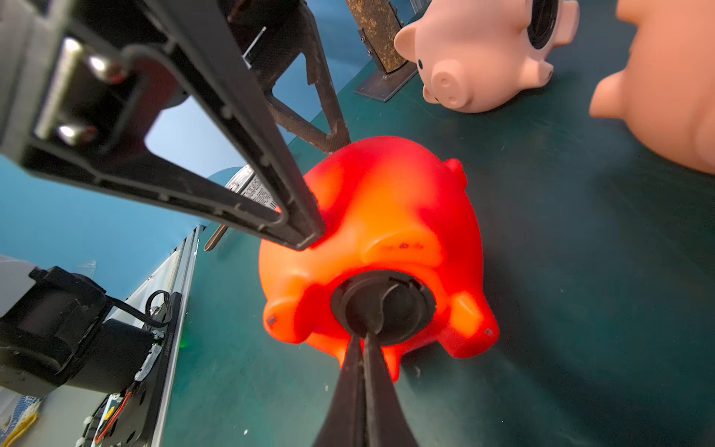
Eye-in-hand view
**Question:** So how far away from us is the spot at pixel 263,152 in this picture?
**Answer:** 3.0 inches

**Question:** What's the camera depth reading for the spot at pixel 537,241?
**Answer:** 5.7 inches

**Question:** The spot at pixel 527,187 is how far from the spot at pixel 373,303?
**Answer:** 5.5 inches

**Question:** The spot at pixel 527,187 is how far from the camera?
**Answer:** 6.6 inches

